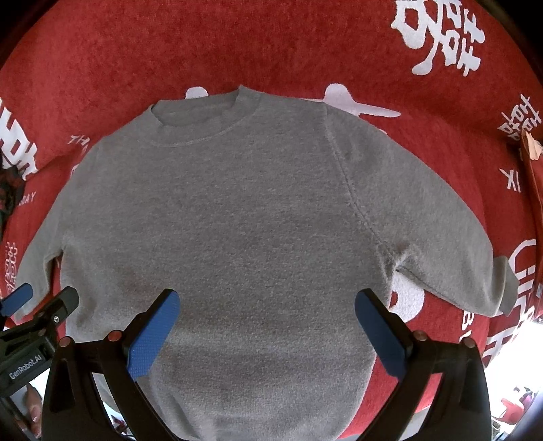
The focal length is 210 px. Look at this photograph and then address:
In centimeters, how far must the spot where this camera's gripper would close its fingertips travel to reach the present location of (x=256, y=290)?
5.4

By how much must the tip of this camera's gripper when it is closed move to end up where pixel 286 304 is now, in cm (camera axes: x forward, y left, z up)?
(4.7, -1.7, -2.8)

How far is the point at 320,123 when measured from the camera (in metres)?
0.214

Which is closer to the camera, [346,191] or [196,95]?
[346,191]

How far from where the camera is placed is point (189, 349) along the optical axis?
168 millimetres

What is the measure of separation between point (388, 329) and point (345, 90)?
11.83 inches

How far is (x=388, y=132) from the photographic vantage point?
222 mm

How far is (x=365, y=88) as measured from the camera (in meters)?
0.222

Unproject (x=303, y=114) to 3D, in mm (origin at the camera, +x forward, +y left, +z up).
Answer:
(219, -44, 139)

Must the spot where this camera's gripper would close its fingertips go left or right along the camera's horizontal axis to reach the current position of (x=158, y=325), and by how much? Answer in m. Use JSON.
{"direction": "left", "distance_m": 0.052}

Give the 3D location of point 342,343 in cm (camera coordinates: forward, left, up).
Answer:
(16.5, -7.1, -10.3)

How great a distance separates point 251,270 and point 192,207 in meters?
0.087

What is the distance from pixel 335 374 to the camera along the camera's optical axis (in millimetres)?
158

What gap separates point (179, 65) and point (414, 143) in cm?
32.6

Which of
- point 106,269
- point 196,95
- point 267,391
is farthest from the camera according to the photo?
point 196,95

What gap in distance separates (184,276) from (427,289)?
0.255 metres

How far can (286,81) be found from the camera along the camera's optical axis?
0.229 metres

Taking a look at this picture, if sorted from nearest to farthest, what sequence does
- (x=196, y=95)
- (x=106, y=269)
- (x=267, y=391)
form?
1. (x=267, y=391)
2. (x=106, y=269)
3. (x=196, y=95)

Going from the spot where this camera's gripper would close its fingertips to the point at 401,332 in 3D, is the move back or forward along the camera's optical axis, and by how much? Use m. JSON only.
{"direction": "back", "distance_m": 0.064}

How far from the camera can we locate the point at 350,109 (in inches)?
9.20

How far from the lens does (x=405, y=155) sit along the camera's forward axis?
20.3 centimetres

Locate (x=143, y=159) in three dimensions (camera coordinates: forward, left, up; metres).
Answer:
(0.225, 0.156, 0.091)

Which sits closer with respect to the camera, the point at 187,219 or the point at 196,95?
the point at 187,219

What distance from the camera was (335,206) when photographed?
19.4 centimetres

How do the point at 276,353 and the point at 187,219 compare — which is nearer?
the point at 276,353

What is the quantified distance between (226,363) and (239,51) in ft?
1.089

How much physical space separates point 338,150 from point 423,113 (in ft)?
0.675
